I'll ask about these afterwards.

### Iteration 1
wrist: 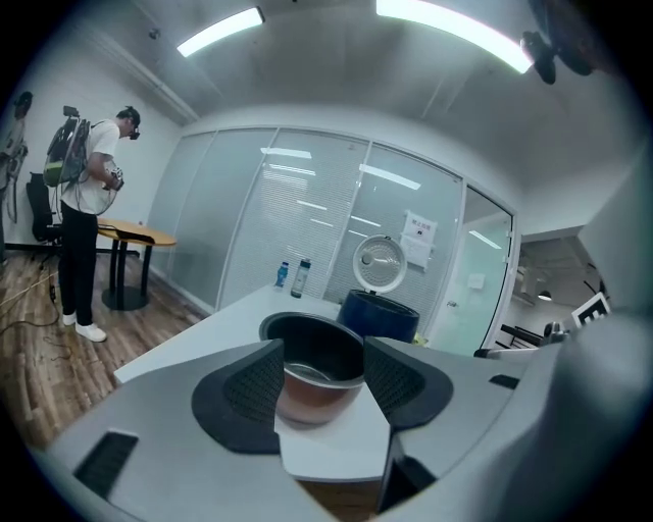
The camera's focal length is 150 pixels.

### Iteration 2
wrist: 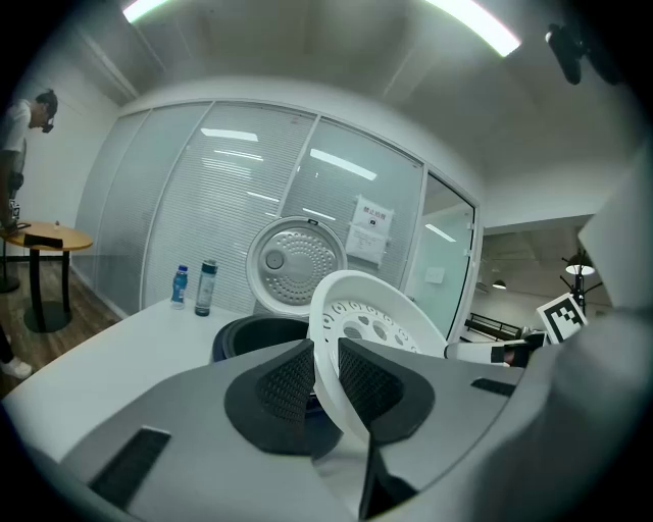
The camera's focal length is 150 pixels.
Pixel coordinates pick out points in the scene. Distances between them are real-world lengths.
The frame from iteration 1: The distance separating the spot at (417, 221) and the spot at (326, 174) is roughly 1.0 m.
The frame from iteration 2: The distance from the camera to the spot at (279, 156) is 1.0 m.
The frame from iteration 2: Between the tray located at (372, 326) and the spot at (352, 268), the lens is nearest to the tray located at (372, 326).
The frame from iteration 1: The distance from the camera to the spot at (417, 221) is 1.3 m.
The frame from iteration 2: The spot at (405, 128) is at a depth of 1.1 m.
